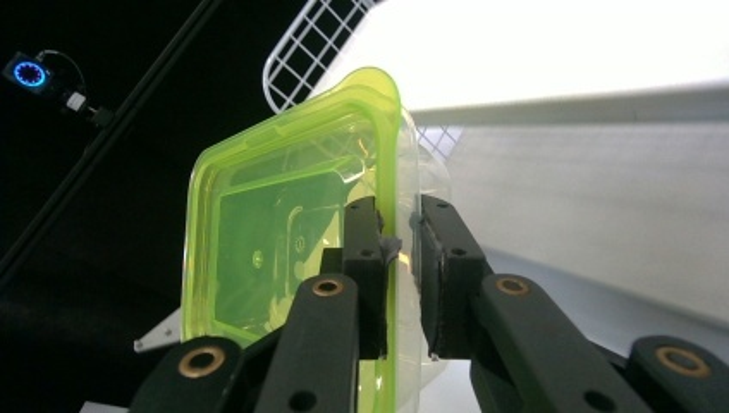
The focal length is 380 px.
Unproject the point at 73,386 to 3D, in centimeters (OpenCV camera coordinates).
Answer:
(-85.9, 53.3, 109.7)

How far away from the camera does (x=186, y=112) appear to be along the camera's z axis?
108.2cm

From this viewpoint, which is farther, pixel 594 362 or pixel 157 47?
pixel 157 47

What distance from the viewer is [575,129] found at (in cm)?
35.2

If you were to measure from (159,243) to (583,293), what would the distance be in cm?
115.4

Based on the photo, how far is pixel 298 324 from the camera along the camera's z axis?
0.203 ft

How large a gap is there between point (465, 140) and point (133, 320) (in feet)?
3.783

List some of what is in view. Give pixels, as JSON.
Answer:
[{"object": "container", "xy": [293, 233]}]

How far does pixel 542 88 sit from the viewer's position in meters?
0.135

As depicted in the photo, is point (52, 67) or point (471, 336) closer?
point (471, 336)

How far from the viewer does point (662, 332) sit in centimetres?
23.9

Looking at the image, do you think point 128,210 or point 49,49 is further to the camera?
point 128,210

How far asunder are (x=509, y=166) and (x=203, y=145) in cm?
99.5

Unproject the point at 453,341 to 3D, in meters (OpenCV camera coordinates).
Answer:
(0.019, 0.029, 0.079)

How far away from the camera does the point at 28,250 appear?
37.43 inches

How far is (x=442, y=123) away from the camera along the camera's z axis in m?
0.186

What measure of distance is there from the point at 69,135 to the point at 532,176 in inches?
43.97

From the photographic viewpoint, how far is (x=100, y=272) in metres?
1.063
